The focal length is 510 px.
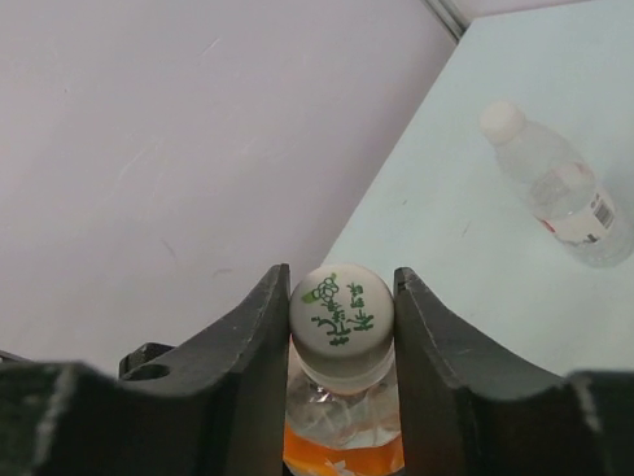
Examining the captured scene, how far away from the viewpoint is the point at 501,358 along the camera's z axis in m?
0.081

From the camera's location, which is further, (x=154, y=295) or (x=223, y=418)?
(x=154, y=295)

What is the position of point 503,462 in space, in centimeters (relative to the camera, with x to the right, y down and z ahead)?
(2.0, 2.4, 5.4)

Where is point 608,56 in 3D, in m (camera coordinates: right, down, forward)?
(0.376, -0.234, 0.619)

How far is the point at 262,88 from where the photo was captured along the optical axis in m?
0.802

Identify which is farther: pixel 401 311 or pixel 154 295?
pixel 154 295

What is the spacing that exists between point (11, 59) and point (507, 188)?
64.4 centimetres

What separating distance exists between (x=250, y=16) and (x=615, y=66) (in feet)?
1.692

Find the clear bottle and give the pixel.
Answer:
(556,186)

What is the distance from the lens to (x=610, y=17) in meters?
0.649

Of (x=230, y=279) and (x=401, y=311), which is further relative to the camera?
(x=230, y=279)

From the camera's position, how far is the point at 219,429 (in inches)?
2.68

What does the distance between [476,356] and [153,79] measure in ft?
2.399

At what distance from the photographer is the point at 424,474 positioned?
94 millimetres

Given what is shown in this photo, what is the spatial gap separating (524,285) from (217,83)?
52.2 cm

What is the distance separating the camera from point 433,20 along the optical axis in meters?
0.927

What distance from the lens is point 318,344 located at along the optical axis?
135mm

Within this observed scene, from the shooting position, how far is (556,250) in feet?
1.782
